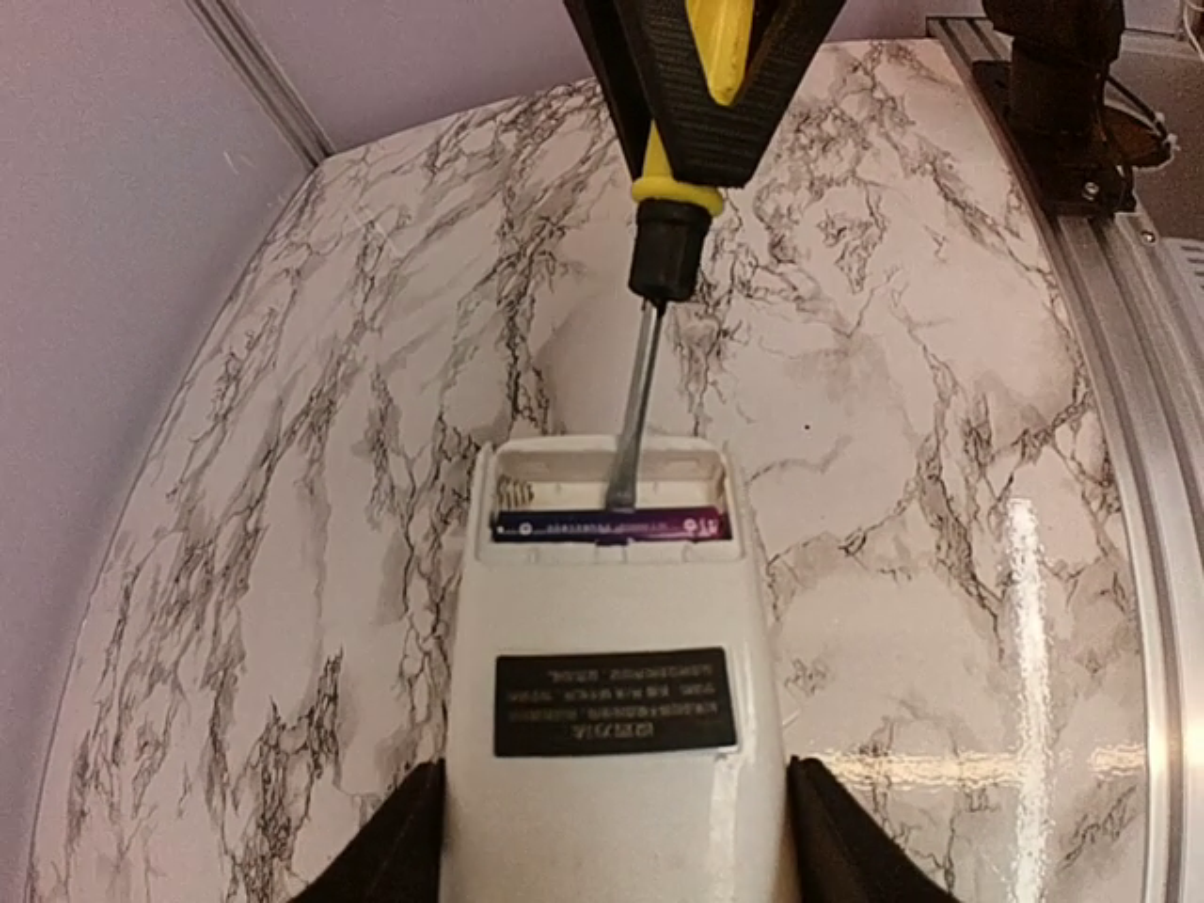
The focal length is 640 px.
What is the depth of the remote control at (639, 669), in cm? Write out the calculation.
Physical span ~ 5.2 cm
Opposite edges: (454, 669), (772, 669)
Apparent span = 772 - 454 = 318 px
Depth = focal length * physical span / apparent span = 640 * 5.2 / 318 = 10.5 cm
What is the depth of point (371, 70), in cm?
60.4
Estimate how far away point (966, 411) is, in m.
0.270
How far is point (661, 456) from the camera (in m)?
0.133
